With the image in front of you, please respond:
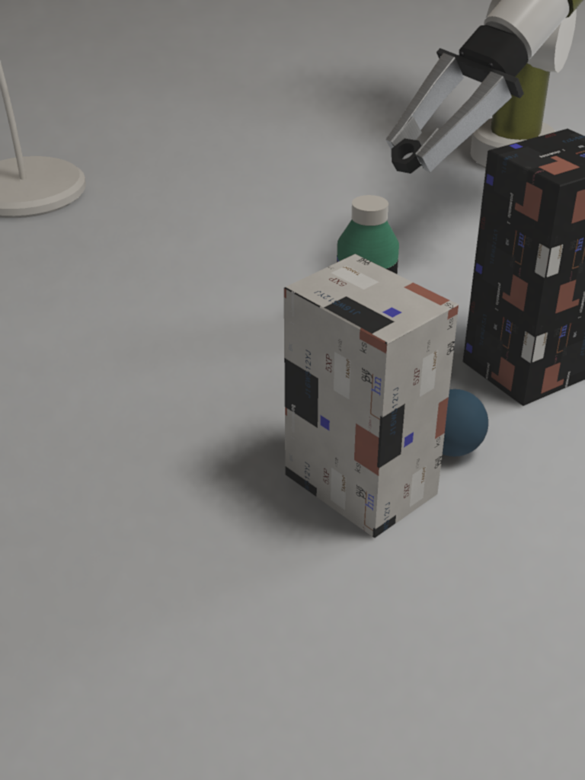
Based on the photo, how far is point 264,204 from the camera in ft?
3.579

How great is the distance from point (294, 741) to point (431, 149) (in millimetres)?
512

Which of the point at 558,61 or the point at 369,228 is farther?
the point at 558,61

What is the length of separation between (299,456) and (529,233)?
232 mm

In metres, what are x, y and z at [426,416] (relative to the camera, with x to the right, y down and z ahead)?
(0.088, 0.017, 0.648)

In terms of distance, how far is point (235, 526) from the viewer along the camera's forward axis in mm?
682

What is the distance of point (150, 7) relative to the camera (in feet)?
5.651

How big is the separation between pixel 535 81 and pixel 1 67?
578 mm

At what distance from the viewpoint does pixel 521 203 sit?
718mm

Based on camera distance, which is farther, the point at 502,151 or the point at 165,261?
the point at 165,261

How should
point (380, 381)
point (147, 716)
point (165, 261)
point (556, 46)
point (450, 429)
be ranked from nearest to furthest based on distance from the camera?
point (147, 716)
point (380, 381)
point (450, 429)
point (165, 261)
point (556, 46)

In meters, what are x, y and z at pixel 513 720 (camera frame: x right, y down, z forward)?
(0.124, 0.185, 0.556)

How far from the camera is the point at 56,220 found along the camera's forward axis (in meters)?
1.061

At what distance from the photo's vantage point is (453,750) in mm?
541

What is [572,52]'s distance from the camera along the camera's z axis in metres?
1.517

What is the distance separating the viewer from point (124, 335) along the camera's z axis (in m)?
0.878

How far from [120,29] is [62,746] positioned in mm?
1341
